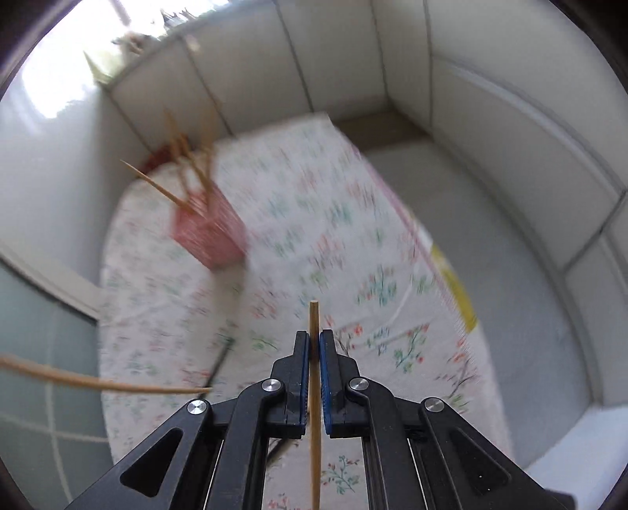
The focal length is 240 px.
The cloth seen at (314, 220) sits 34 centimeters from the camera.
As the crow flies, the cloth seen at (314, 220) to the pink basket seen at (210, 235) is 15 centimeters.
Seen from the camera, of the point at (394, 232) and the point at (445, 162) the further one is the point at (445, 162).
